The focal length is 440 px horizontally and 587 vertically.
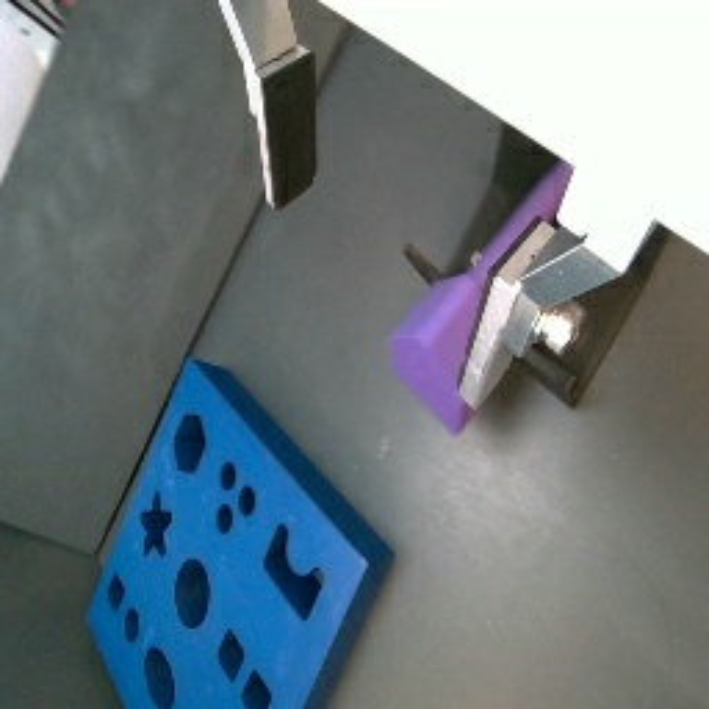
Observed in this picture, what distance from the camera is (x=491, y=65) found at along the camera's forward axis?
7.3cm

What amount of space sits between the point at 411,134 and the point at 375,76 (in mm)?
67

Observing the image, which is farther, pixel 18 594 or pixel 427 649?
pixel 18 594

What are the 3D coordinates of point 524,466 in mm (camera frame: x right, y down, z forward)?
(125, 58, 303)

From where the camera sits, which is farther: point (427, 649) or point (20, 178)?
point (20, 178)

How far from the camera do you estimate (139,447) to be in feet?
1.625

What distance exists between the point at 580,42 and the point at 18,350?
537mm

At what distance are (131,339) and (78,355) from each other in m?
0.056

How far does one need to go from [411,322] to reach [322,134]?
0.836 feet

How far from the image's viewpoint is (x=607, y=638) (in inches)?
10.49

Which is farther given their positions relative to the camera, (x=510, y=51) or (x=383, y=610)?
(x=383, y=610)

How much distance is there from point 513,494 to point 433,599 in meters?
0.084

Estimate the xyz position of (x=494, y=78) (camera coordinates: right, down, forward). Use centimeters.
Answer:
(2.5, -3.6, 7.3)

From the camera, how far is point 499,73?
72 mm

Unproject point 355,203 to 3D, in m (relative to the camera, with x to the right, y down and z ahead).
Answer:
(0.009, -0.107, 0.404)

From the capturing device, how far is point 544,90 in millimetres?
68

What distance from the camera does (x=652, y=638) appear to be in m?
0.256

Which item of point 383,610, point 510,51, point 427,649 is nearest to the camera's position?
point 510,51

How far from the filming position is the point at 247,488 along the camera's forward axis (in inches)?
14.37

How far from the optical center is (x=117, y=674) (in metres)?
0.402

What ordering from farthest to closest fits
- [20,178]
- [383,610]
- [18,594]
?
[18,594] > [20,178] > [383,610]

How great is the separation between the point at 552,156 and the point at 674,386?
0.135m

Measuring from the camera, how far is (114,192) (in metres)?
0.428
